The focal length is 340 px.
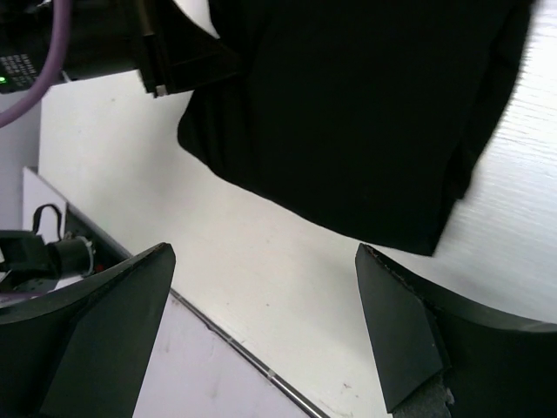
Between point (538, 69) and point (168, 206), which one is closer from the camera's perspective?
point (538, 69)

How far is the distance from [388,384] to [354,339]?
0.692 ft

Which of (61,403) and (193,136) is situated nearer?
(61,403)

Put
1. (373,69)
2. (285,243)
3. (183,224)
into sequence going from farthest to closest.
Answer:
(183,224), (285,243), (373,69)

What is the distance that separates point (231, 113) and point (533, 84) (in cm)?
24.7

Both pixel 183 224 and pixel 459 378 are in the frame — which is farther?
pixel 183 224

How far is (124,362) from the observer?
0.338 ft

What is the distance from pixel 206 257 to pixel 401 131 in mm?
264

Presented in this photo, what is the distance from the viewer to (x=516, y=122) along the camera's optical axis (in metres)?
0.221

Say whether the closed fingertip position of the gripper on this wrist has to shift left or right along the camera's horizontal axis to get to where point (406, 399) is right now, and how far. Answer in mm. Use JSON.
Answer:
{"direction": "right", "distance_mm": 42}

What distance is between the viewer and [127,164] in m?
0.494

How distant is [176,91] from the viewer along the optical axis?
30.1cm

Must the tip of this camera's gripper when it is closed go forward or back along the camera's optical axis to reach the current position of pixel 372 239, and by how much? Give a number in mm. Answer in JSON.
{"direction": "forward", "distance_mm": 130}

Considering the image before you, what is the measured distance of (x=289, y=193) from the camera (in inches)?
12.58

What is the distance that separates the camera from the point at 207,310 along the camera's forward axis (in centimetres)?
42.2

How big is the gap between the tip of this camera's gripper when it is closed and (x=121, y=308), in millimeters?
64

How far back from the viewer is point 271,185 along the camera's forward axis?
0.331 meters

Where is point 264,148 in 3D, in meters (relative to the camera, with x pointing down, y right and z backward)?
(-0.063, -0.014, -0.327)

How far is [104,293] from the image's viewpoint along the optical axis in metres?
0.091

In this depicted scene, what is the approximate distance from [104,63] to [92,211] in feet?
1.200

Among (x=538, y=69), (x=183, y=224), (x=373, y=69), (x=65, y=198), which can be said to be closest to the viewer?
(x=538, y=69)

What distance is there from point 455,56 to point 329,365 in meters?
0.280

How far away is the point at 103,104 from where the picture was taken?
517 mm

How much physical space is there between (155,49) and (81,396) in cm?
26.8

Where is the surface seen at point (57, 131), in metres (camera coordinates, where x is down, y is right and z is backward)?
(-0.153, -0.407, -0.619)

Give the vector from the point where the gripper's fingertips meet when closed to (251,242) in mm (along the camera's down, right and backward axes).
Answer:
(14, -24, -219)

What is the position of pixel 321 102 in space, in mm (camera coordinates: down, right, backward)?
(-95, 36, -288)
